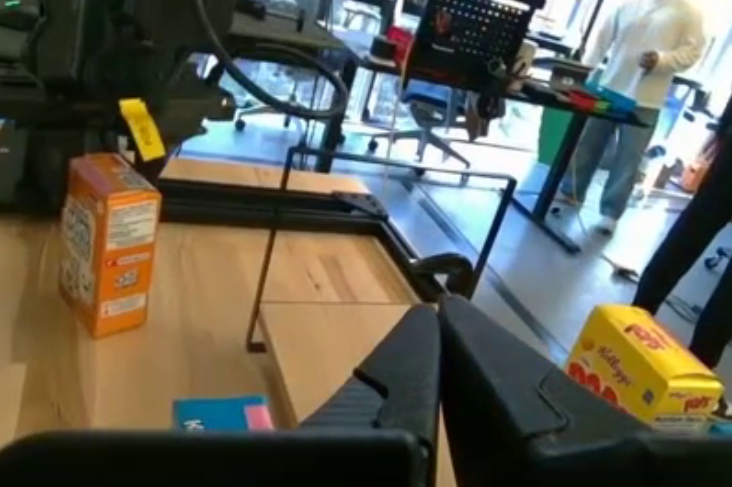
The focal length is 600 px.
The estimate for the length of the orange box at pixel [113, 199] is 0.14 metres.
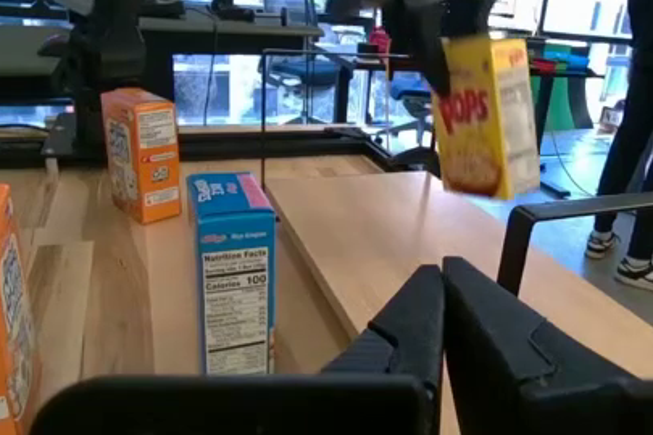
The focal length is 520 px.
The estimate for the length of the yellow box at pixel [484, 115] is 0.12 metres.
